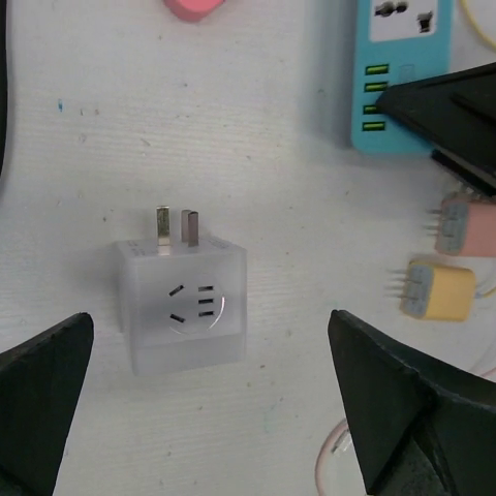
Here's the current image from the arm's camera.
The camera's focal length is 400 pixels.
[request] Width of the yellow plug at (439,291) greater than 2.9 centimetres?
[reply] Yes
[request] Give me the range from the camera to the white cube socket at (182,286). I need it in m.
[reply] 0.19 metres.
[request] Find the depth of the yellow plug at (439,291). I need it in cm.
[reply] Estimated at 29 centimetres.
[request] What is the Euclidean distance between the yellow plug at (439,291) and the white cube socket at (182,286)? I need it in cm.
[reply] Looks like 20 centimetres.
